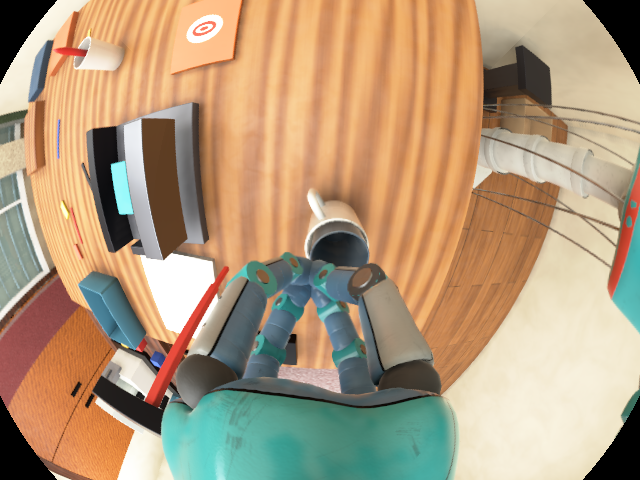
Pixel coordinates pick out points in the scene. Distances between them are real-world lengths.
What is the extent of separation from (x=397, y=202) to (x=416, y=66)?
24.6 centimetres

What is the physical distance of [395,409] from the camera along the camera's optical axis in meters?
0.029

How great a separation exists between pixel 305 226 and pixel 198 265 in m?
0.244

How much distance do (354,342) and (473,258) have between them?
1.655 meters

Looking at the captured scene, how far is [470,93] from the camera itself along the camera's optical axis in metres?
0.254

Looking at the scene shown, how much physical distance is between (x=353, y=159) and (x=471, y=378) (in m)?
3.235

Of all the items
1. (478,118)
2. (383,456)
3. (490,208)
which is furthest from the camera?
(490,208)

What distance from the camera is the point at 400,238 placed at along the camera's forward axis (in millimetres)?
383

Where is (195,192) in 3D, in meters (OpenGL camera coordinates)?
(-0.216, 0.083, -0.323)

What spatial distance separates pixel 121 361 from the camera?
675mm

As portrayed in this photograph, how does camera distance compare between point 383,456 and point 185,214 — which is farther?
point 185,214

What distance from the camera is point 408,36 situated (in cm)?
21.9

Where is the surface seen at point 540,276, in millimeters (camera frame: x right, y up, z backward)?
(2115, -350, -1251)

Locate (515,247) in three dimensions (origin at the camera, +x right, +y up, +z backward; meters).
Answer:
(1.636, -0.063, -1.266)

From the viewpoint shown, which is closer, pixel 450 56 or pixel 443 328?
pixel 450 56

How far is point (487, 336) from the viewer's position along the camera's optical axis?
1.778 meters

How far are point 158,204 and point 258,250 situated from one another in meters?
0.205

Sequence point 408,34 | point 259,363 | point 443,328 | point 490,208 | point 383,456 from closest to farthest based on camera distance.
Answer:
point 383,456 < point 259,363 < point 408,34 < point 490,208 < point 443,328

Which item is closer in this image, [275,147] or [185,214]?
[275,147]

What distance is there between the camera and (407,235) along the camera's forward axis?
1.246 ft

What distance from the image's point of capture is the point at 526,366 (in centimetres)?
114.7

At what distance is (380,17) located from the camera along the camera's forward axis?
20.6 centimetres
